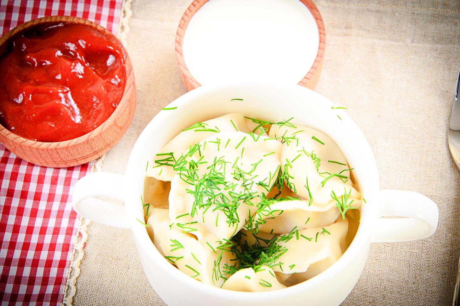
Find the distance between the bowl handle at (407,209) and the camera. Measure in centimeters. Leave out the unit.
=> 30.2
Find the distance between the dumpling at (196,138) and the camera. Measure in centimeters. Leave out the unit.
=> 33.6
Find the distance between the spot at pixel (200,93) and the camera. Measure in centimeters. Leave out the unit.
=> 33.0
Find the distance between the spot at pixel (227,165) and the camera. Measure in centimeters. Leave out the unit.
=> 31.5
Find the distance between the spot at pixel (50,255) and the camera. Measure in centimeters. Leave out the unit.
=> 43.2
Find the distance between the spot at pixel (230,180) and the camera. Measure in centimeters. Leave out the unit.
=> 31.1
